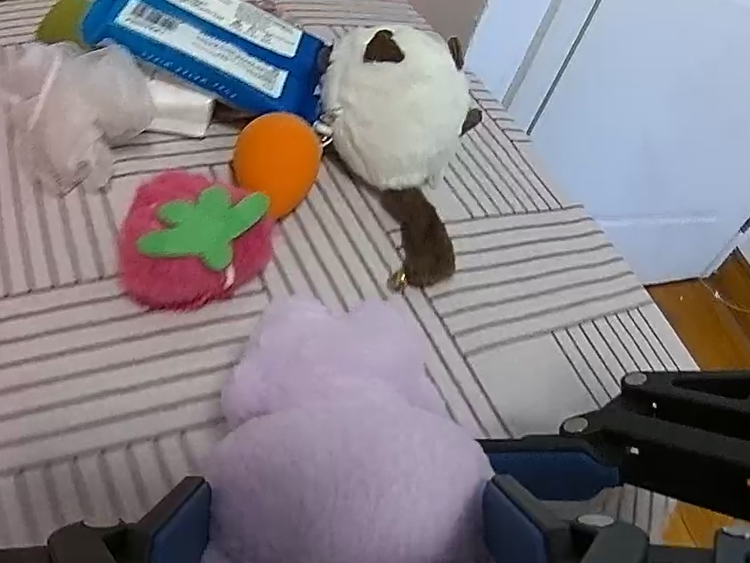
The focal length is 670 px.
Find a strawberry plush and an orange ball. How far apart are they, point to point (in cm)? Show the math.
Strawberry plush: pixel (193, 240), depth ≈ 24.3 cm
Orange ball: pixel (277, 160), depth ≈ 28.8 cm
Gap across the image ≈ 5.0 cm
Depth gap = 28.8 - 24.3 = 4.5 cm
Straight-line distance = √(gap across the image² + depth gap²) = √(5.0² + 4.5²) = 6.7 cm
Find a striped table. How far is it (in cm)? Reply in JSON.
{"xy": [68, 374], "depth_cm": 23.3}
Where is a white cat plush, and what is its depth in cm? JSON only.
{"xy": [398, 115], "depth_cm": 30.3}
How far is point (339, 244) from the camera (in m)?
0.309
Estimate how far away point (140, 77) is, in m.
0.284
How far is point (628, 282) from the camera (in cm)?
35.6
